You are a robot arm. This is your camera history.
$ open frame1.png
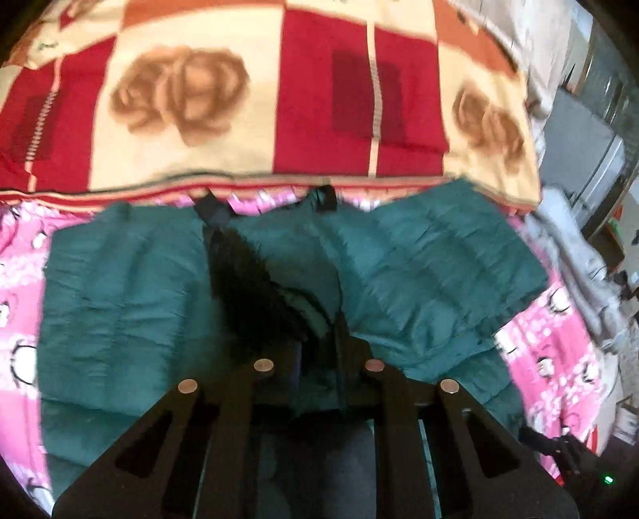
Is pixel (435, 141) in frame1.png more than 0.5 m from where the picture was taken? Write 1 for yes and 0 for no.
0
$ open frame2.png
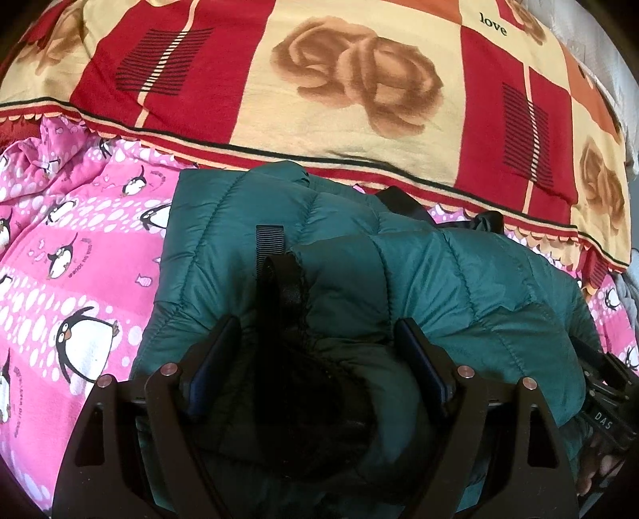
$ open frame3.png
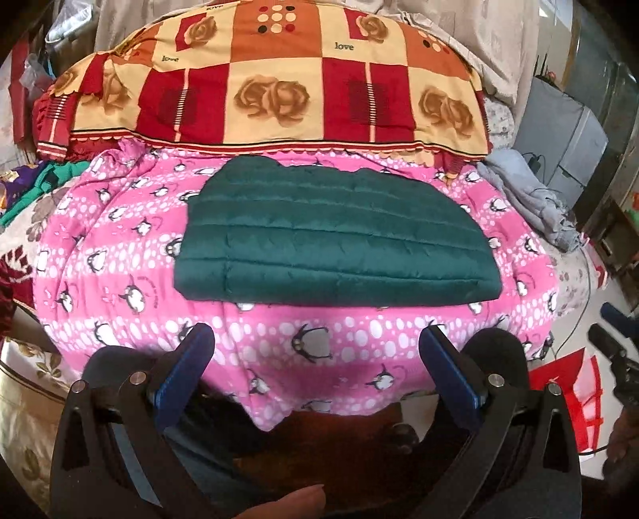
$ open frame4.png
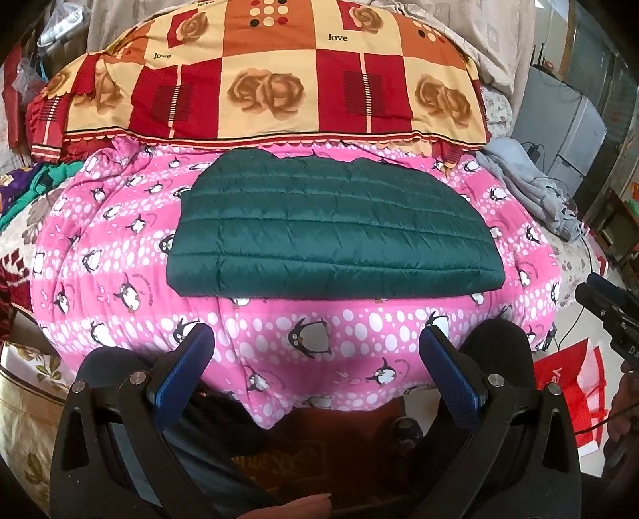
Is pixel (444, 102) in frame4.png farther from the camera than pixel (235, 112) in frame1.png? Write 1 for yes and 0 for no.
1
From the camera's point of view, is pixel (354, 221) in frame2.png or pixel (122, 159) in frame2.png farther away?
pixel (122, 159) in frame2.png
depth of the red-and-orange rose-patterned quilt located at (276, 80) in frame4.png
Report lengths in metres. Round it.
0.53
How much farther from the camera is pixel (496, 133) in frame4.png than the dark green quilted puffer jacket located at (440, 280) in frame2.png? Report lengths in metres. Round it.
0.55
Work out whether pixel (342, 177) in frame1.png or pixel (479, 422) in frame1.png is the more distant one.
pixel (342, 177) in frame1.png
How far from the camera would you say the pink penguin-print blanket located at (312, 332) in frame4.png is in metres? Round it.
0.31
